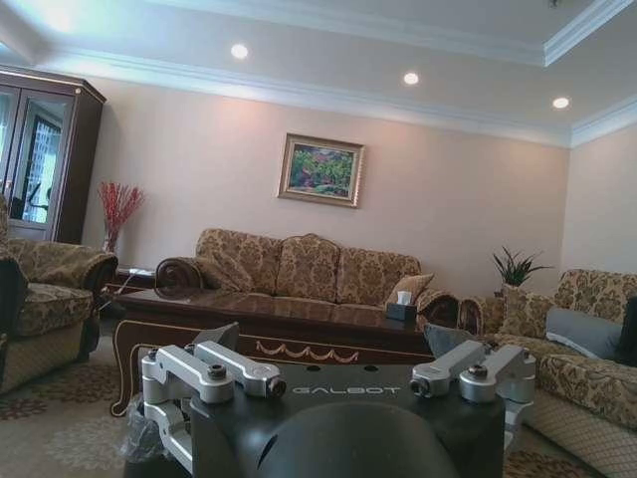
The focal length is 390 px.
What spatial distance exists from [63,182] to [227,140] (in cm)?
148.6

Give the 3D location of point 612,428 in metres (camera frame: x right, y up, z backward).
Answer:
(1.218, -0.763, -1.575)

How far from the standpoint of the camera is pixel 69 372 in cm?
209.5

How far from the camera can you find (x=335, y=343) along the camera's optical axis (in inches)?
68.56

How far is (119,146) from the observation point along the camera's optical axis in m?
3.777

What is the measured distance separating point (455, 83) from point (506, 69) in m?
0.453

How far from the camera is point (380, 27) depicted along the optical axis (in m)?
2.961

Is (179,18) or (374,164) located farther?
(374,164)

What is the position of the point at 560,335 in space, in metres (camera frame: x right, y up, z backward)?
(1.448, -0.548, -2.262)

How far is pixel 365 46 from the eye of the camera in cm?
312.5

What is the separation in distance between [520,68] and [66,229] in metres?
4.095

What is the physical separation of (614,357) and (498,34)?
237.3 centimetres

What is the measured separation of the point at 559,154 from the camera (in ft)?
13.507

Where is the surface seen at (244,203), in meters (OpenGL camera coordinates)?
(-0.678, 0.372, -3.843)

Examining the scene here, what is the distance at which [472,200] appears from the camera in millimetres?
4003

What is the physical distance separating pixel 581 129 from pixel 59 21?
5.066 m

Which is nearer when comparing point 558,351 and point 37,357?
point 37,357

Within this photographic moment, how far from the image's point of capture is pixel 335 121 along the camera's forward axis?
395.2 cm

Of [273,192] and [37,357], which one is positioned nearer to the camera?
[37,357]

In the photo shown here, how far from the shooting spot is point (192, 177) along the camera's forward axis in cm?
381.8

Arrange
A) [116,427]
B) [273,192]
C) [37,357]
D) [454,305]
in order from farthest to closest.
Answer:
[273,192] > [454,305] > [37,357] > [116,427]

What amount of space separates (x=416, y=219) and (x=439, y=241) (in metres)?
0.322

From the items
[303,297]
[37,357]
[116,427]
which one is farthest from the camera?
[303,297]
